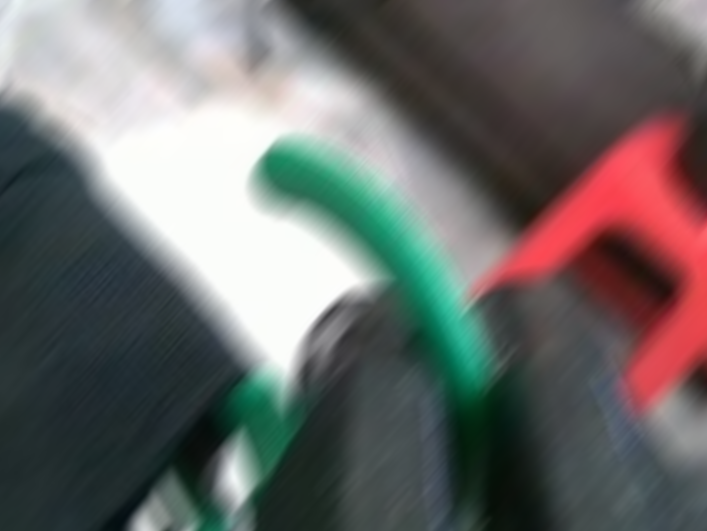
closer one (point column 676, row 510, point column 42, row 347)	point column 676, row 510
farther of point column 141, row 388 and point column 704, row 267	point column 704, row 267
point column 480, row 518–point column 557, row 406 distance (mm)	17
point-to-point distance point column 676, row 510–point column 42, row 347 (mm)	88
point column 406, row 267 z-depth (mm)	79
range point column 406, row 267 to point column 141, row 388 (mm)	45
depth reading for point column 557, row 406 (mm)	66
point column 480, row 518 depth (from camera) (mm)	76
